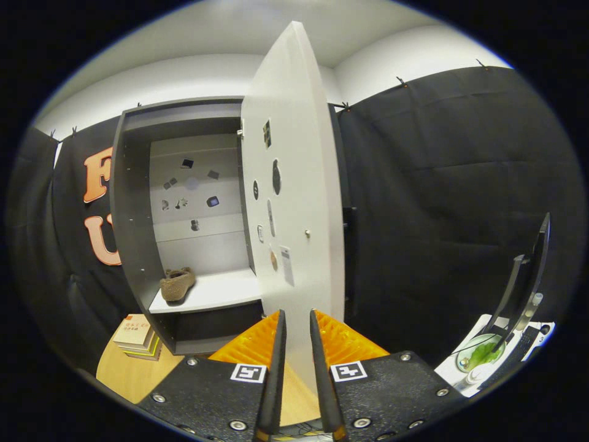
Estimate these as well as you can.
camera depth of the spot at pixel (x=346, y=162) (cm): 119.4
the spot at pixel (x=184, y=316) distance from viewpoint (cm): 62.5
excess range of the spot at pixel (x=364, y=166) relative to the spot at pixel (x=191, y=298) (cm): 61.3
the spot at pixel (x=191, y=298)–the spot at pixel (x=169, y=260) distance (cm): 27.0
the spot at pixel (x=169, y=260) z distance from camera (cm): 65.8
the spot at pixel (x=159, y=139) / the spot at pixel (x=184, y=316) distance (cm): 79.9
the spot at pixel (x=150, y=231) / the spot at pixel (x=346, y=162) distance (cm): 113.7
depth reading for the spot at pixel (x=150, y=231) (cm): 58.0
